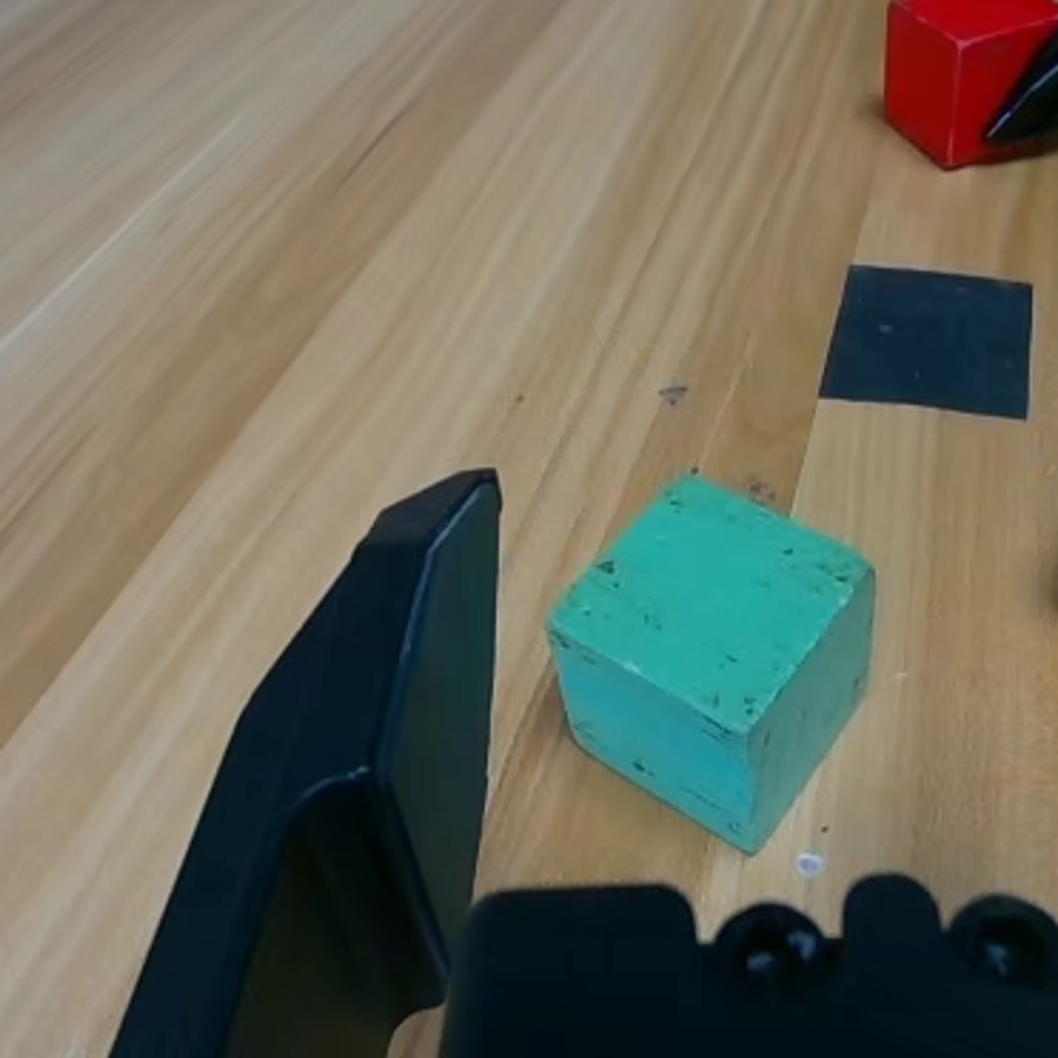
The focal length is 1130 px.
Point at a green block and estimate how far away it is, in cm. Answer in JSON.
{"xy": [714, 637], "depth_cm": 17.7}
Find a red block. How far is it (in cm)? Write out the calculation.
Pixel: (968, 35)
Opposite edges: (887, 34), (1011, 86)
Span in pixels = √((1011 - 887)² + (86 - 34)²) = 134 px
Physical span ≈ 4.1 cm
Depth = focal length · physical span / span in pixels = 1130 · 4.1 / 134 = 34.6 cm
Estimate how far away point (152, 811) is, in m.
0.201
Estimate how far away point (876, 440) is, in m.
0.261
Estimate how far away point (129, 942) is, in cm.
18.4
